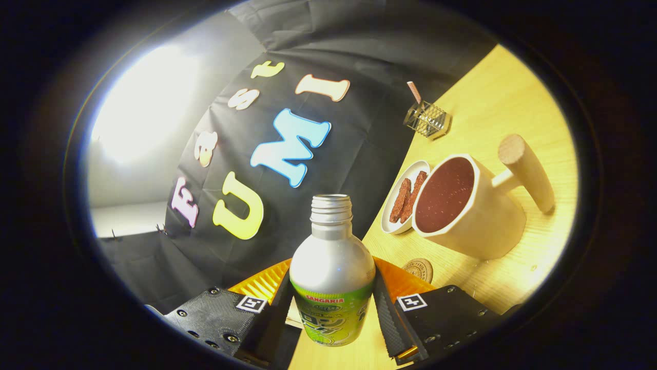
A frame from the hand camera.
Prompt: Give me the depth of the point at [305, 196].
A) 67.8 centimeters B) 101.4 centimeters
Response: A

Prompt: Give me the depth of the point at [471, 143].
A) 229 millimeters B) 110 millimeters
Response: A

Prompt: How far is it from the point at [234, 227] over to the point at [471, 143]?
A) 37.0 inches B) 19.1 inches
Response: A

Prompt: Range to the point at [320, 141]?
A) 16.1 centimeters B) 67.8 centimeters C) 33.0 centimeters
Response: B

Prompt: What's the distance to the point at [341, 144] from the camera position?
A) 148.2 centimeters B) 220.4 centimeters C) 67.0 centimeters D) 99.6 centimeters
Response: C

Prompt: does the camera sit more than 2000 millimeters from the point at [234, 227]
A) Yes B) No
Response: B

